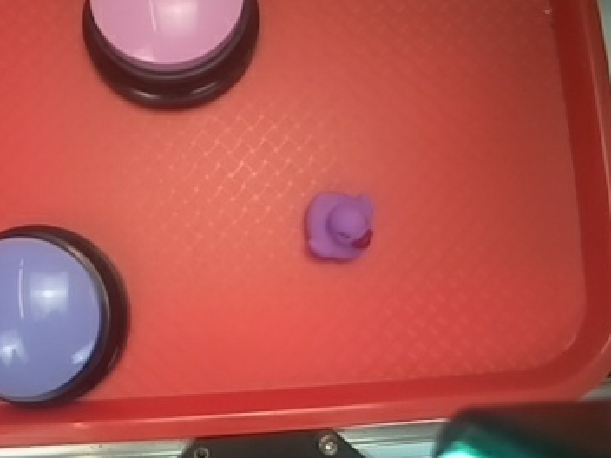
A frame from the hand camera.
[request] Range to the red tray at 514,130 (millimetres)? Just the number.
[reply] 313
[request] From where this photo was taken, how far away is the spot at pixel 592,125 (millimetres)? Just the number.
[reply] 309
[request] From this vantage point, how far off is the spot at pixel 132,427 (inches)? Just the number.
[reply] 9.8
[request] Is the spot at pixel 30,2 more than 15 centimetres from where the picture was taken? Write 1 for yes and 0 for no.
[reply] 1
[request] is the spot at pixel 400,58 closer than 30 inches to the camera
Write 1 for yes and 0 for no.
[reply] 1
